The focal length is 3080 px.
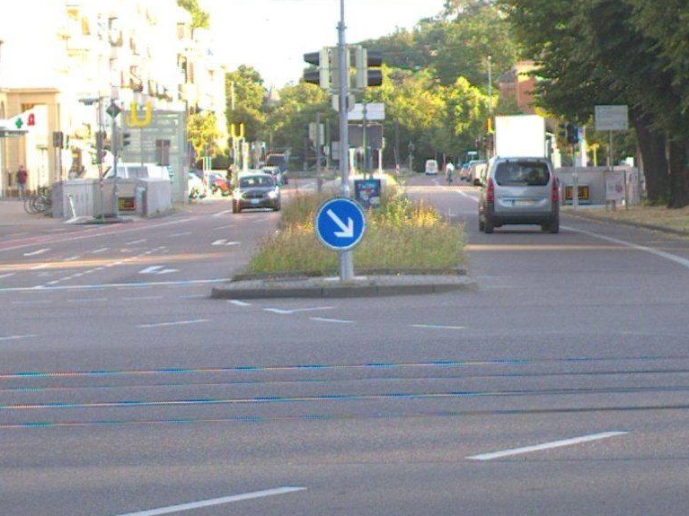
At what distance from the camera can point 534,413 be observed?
1829cm

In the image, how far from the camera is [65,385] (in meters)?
21.6

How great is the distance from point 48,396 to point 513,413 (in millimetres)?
3638

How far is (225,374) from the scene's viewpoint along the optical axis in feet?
72.5

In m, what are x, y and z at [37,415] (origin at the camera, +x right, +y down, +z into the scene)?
(-1.89, 0.96, 18.98)

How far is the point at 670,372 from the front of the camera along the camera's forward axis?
21.3 meters

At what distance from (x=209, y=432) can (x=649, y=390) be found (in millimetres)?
3391

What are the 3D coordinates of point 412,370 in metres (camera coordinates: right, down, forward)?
(0.49, 0.80, 22.23)

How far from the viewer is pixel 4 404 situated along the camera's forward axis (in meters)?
20.0

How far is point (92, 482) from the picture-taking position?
48.6 feet

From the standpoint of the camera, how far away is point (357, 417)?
18.5 meters

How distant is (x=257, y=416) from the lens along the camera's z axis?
18.6 m

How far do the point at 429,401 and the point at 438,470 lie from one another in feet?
13.3

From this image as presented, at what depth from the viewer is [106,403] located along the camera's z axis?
65.3ft

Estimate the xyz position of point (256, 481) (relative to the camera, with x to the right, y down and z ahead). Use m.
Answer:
(-0.42, 1.07, 14.85)
